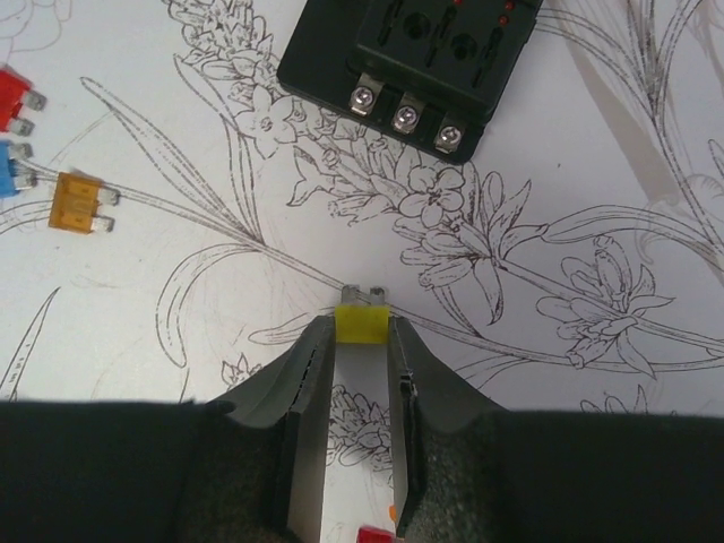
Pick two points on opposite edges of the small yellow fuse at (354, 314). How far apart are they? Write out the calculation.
True size ~ 1.8 cm
Opposite edges: (335, 314), (389, 314)
Apparent size = 389 - 335 = 54 px
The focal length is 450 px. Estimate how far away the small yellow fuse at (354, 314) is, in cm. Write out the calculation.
Depth = focal length * true size / apparent size = 450 * 1.8 / 54 = 15.0 cm
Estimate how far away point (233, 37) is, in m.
0.150
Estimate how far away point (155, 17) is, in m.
0.149
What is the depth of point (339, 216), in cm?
15.2
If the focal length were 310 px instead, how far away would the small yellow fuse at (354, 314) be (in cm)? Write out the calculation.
Depth = focal length * true size / apparent size = 310 * 1.8 / 54 = 10.3 cm
